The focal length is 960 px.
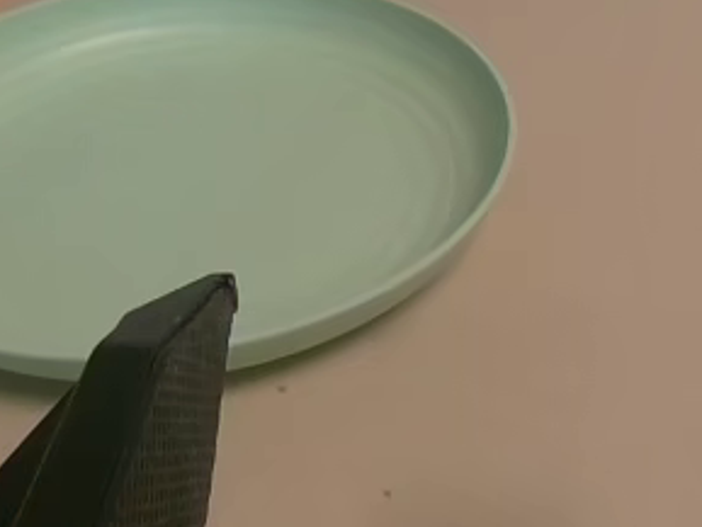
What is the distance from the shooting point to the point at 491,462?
0.713 ft

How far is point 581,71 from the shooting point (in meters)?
0.335

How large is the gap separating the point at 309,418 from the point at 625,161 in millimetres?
137

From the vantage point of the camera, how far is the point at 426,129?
30.3 cm

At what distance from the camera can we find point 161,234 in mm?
273

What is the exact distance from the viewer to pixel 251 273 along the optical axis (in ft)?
0.852

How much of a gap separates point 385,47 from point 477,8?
5.6 cm

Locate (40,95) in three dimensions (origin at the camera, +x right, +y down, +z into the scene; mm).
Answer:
(-101, -55, 321)

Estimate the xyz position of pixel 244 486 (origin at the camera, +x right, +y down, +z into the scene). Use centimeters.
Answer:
(-2.3, 4.9, 21.5)

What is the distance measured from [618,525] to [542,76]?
0.586 feet

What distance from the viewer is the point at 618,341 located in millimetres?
243

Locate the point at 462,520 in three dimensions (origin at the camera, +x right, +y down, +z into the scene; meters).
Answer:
(0.024, 0.056, 0.206)

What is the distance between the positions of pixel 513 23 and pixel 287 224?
143 mm

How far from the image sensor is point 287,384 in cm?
23.6

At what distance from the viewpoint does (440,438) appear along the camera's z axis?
0.223 meters

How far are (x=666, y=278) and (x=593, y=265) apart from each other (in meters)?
0.020

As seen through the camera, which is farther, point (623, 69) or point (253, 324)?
point (623, 69)

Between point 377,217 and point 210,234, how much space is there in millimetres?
47

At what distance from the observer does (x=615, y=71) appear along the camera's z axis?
334mm
